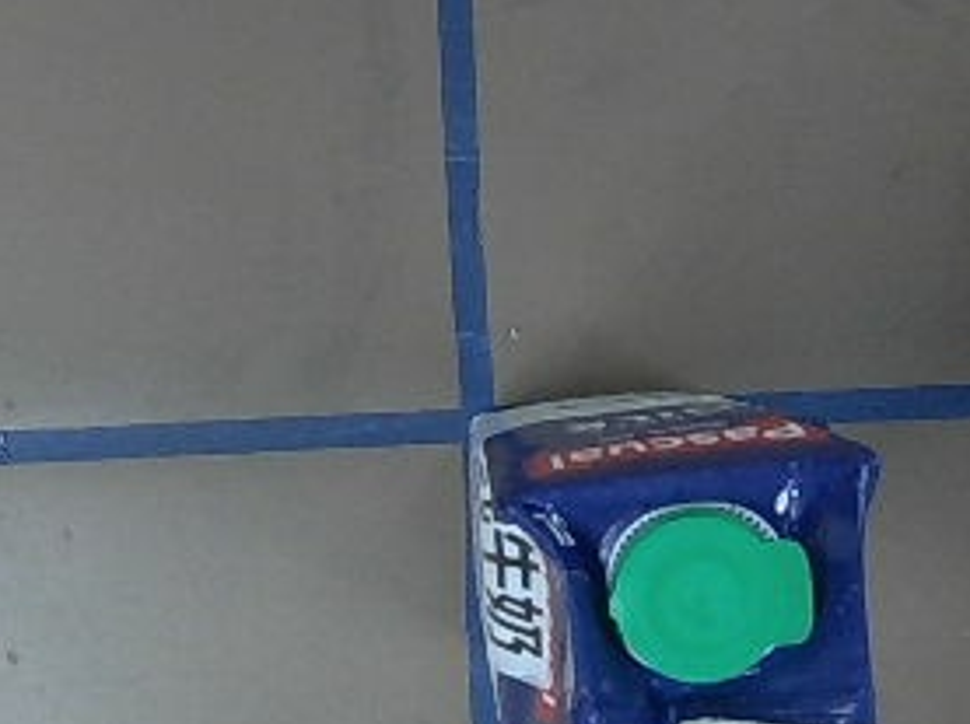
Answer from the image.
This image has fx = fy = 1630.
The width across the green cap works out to 3.6 cm.
